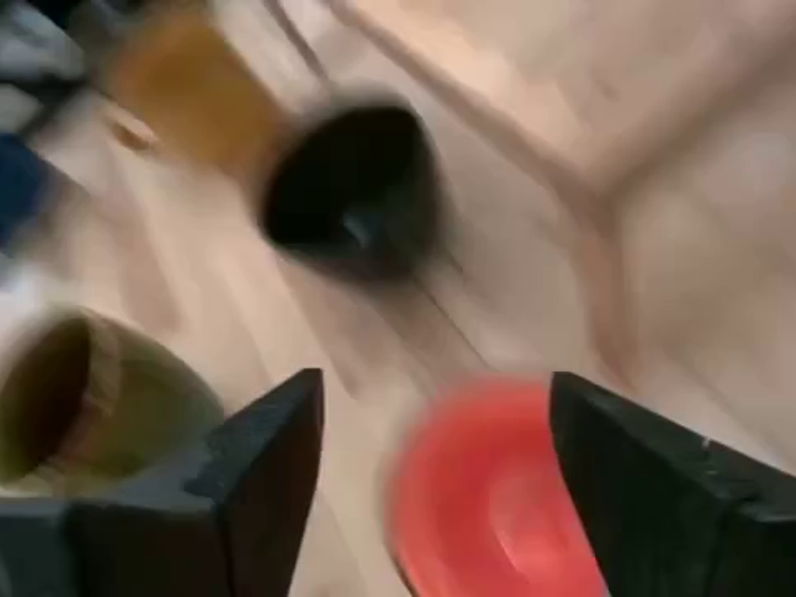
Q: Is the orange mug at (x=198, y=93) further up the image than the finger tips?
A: yes
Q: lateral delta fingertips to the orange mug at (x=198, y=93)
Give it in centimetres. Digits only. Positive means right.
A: -15.9
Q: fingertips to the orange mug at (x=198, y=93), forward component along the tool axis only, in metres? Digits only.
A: 0.351
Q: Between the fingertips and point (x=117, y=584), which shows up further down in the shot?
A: point (x=117, y=584)
